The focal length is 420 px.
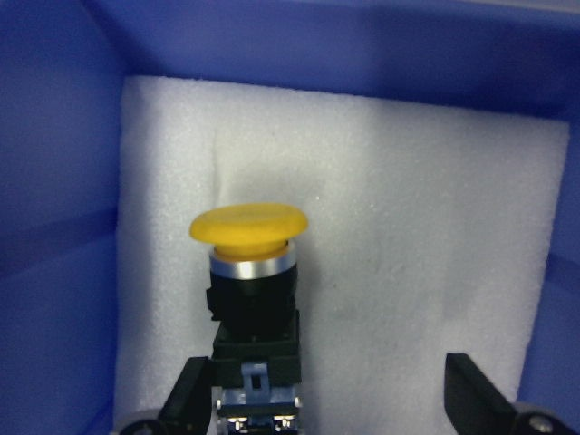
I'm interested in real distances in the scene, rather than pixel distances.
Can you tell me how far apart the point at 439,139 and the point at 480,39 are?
0.040 meters

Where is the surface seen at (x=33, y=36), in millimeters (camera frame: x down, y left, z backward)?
(-49, 69, -112)

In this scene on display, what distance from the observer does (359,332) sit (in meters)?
0.170

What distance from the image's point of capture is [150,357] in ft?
0.567

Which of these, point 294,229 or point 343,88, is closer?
point 294,229

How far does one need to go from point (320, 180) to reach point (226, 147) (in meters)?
0.039

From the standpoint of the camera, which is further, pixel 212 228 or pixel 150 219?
pixel 150 219

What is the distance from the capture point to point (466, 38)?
13.0 centimetres

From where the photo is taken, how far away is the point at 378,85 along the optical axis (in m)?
0.156

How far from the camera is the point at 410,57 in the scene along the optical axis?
140mm

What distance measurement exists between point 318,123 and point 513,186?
0.079 m

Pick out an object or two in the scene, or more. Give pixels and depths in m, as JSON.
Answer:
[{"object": "white foam", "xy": [409, 227], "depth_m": 0.165}, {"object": "yellow button", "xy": [249, 271], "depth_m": 0.131}]

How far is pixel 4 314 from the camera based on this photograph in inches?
4.45

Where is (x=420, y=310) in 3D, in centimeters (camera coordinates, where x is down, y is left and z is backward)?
(3.7, -5.2, -16.9)

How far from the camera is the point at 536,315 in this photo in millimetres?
168

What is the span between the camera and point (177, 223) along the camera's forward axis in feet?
0.545

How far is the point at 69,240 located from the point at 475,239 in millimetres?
148
